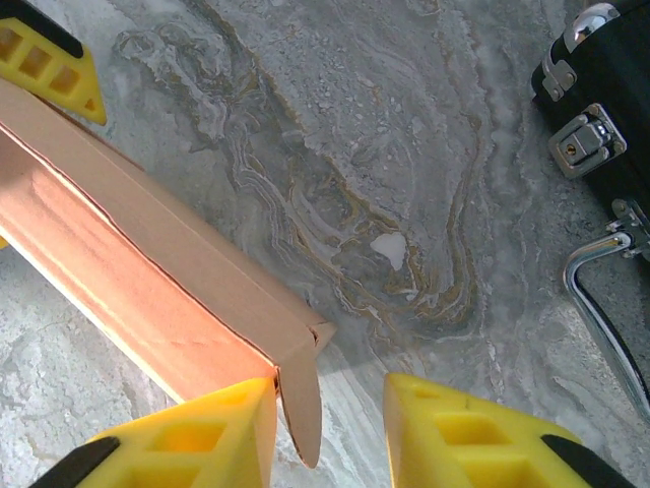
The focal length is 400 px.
Suppose you drive the end effector forward by 8 in. Would you still come up short of the black case at <590, 80>? Format: JSON -> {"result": false}
What lateral offset separates the black case at <590, 80> from the gripper's fingertips? Report lengths in inches. Format: JSON Use signs: + is left. -> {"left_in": -4.7}
Does the TCP fall short of the metal handle after 7 in along its heading? Format: JSON -> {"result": false}
How much lateral travel brings the tool tip in line with the metal handle? Report lengths in inches. Format: JSON Use signs: + is left. -> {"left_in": -5.8}
